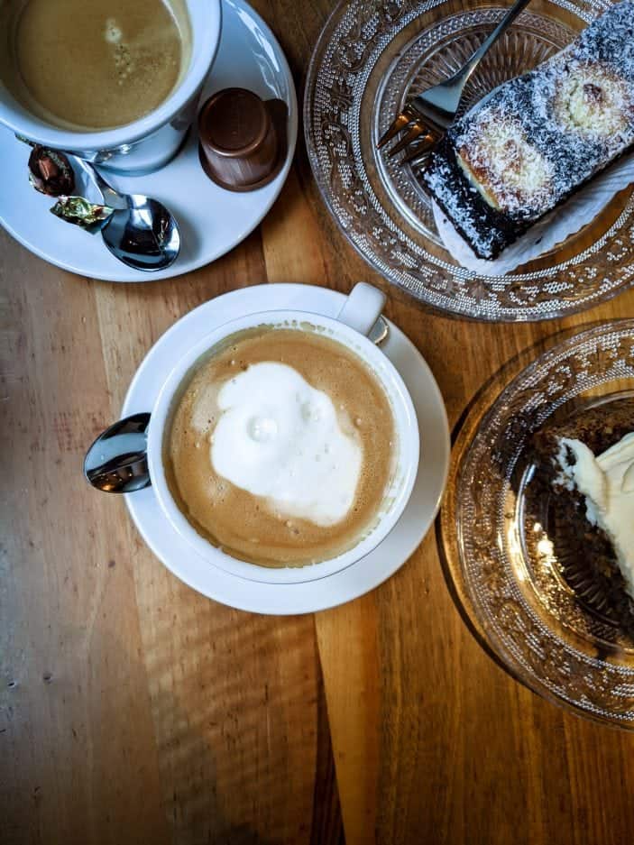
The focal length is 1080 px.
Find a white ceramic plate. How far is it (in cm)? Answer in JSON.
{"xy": [352, 574], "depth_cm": 48.2}
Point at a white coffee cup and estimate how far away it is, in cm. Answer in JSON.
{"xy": [390, 383], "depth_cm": 45.2}
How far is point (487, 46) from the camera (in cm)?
50.6
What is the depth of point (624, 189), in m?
0.509
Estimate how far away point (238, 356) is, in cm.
45.8
